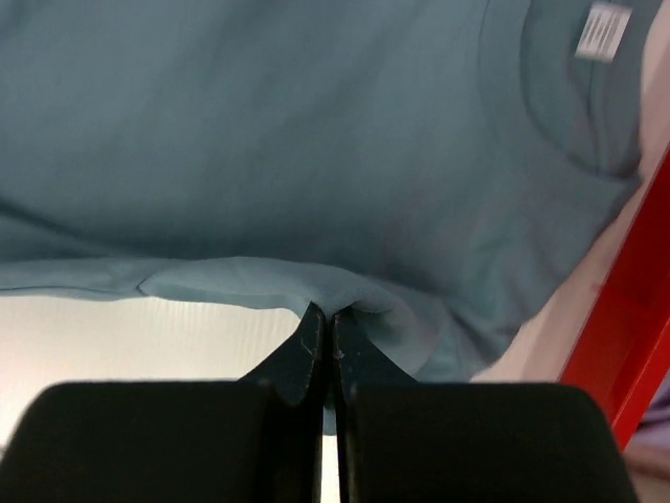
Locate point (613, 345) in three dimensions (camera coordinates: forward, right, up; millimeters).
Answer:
(241, 167, -55)

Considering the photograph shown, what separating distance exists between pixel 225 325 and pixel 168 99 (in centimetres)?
15.2

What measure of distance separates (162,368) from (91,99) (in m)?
0.19

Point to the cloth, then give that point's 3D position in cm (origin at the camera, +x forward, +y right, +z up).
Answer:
(315, 157), at (25.5, -1.1, 5.9)

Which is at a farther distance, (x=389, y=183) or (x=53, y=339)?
(x=53, y=339)

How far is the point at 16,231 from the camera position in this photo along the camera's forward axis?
0.858 feet

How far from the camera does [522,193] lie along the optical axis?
25.6 centimetres

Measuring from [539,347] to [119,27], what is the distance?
1.110 feet

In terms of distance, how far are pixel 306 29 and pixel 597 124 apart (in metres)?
0.18

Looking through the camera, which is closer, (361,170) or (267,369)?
(267,369)

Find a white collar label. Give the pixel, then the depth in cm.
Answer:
(605,28), 23.2 cm

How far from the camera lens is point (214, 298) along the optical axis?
27.4 centimetres

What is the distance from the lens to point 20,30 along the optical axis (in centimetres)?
23.7

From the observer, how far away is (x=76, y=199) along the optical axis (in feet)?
0.86

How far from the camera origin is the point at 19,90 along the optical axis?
246mm

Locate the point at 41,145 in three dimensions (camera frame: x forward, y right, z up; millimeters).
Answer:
(253, -183, 67)

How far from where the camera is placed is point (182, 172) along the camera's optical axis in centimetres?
25.8

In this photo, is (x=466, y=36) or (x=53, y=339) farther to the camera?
(x=53, y=339)

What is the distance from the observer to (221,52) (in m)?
0.24
